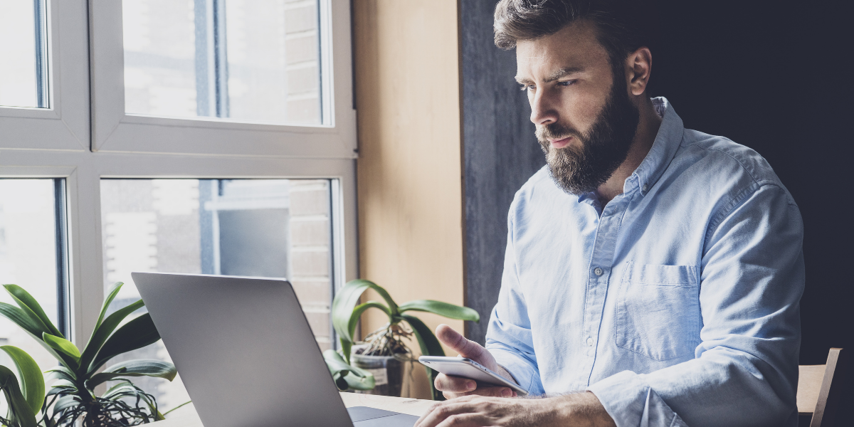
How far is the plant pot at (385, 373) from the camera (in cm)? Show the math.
Edge pixels: (351, 364), (412, 364)
Real span ≈ 18.0 cm
Span in the image = 412 - 351 = 61 px
Focal length ≈ 690 px
Depth = focal length · real span / span in the image = 690 · 18.0 / 61 = 203.6 cm
